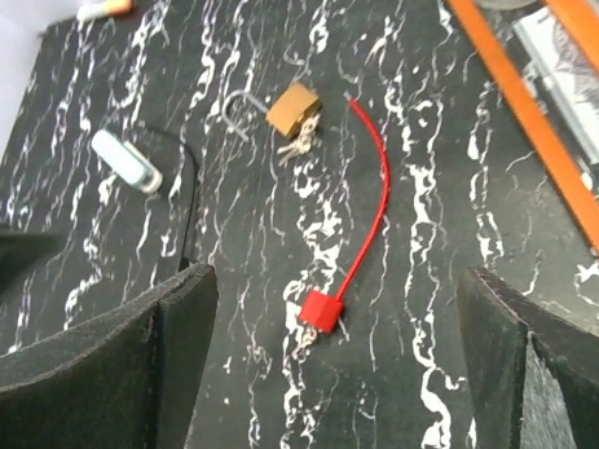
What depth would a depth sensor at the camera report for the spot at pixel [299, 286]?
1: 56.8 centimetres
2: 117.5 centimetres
1
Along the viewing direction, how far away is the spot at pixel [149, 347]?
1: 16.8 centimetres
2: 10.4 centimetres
2
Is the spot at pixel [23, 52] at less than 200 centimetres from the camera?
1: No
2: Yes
2
